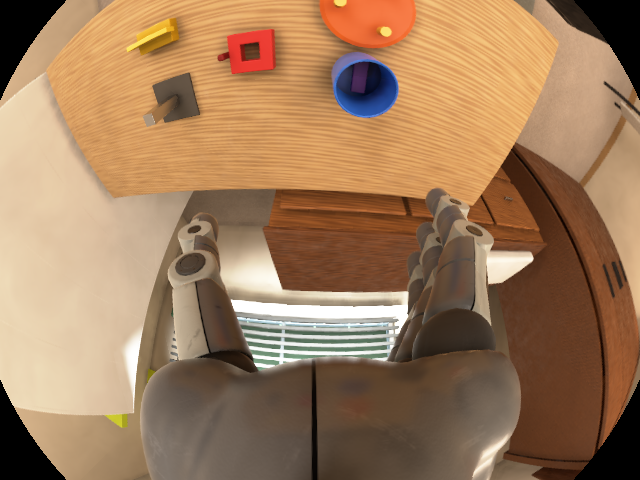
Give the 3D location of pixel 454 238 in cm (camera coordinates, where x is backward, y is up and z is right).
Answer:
(-8.1, 0.1, 6.0)

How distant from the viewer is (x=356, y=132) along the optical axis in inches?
18.40

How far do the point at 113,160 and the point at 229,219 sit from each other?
1498 millimetres

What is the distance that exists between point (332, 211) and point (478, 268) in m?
0.613

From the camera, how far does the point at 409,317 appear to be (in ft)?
0.399

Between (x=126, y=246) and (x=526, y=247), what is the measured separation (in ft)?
6.498

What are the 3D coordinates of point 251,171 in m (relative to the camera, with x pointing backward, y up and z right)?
(-0.575, 0.202, -0.202)

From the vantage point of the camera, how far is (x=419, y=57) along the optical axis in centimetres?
28.6

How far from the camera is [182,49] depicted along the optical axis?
0.251m

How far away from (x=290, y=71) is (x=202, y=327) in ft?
1.553

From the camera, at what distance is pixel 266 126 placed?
1.491 ft

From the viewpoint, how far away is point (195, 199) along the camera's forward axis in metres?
1.696

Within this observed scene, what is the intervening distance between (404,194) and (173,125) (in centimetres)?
72.9

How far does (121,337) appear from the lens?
642 millimetres

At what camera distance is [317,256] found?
2.394 feet

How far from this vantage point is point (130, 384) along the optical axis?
0.600m

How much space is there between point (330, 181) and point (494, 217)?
72.4 centimetres

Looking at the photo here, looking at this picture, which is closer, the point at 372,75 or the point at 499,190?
the point at 372,75

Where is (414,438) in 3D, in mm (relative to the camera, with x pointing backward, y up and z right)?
(-17, -26, 13)

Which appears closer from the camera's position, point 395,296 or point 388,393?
point 388,393

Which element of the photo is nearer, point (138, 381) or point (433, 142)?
point (433, 142)

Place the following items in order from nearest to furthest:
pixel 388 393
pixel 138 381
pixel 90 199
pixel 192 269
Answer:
1. pixel 388 393
2. pixel 192 269
3. pixel 90 199
4. pixel 138 381

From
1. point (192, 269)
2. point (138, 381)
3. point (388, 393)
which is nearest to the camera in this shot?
point (388, 393)
